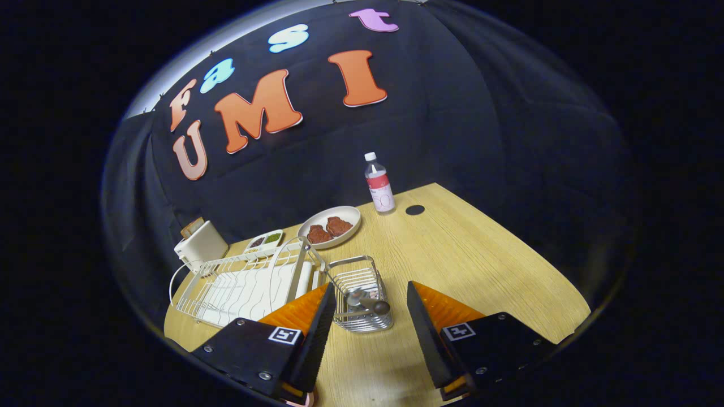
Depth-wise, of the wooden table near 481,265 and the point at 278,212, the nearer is the wooden table near 481,265.
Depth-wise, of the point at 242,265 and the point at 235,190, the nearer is the point at 242,265.
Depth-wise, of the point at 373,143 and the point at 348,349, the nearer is the point at 348,349.
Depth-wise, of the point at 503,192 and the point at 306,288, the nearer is the point at 306,288.
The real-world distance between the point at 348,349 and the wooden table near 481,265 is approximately 0.24 metres.
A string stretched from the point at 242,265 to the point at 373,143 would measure 0.59 metres.
